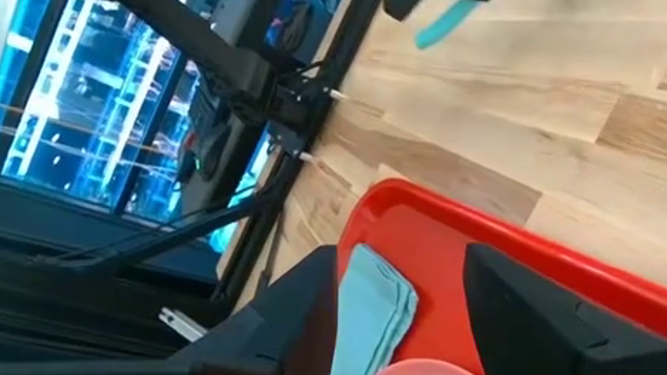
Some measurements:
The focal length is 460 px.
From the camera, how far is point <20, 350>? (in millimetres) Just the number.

2208

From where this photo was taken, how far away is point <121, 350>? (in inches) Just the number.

96.9

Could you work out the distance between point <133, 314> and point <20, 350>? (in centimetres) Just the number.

50.4

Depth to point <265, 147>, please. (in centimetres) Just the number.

91.5

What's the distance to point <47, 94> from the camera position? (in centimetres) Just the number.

295.0

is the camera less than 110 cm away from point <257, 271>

Yes

